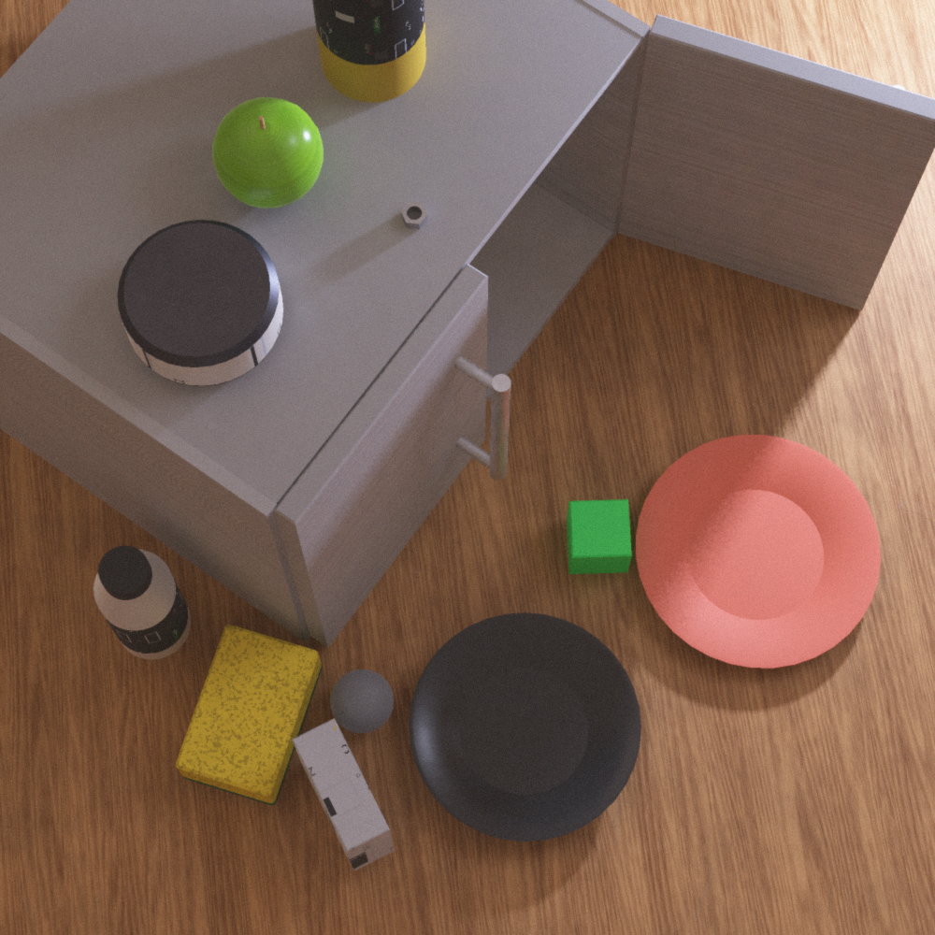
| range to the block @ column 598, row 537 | 4.2 ft. |
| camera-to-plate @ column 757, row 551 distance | 4.3 ft. |
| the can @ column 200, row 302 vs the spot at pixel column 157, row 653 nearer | The can @ column 200, row 302. |
